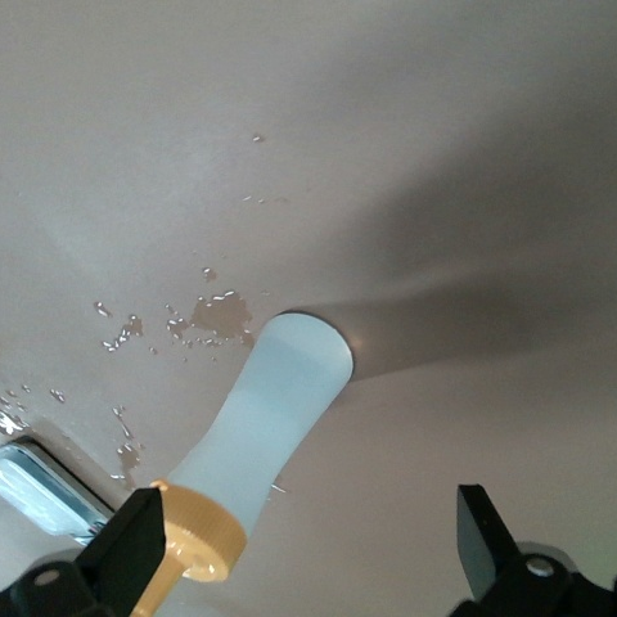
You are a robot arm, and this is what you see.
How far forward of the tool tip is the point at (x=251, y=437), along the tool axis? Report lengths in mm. Still 99 mm.
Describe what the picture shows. Black gripper fingers reach in from the bottom of the view over a smooth greyish surface with scattered droplets, where a pale blue piece with a yellow-orange collar casts a soft shadow.
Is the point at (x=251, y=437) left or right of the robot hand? For the point at (x=251, y=437), it's left.
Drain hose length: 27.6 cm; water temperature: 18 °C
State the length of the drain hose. 27.6 cm
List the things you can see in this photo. A pale blue object with a yellow-orange collar, part of a shiny clear object, drops of liquid, a greyish surface and two black gripper fingers.
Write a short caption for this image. A pale blue object with a yellow-orange end rests on a wet, light grey surface near a robot gripper.
